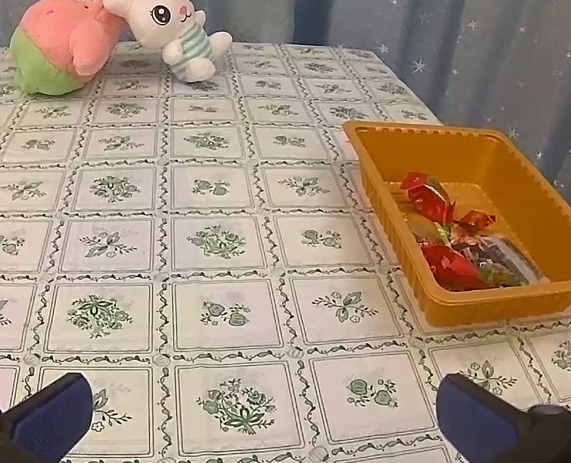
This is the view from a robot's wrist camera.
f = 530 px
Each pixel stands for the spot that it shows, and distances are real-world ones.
Query: What distance is there between the spot at (284,174) and the spot at (69,139)?
Result: 267 mm
Query: What distance is there between the spot at (470,239) and the spot at (352,61)?
Result: 526 mm
Query: What distance is there between the spot at (83,290) and the spot at (115,240)?
Result: 70 mm
Query: Estimate the distance from the camera to the spot at (284,174).
Result: 603 mm
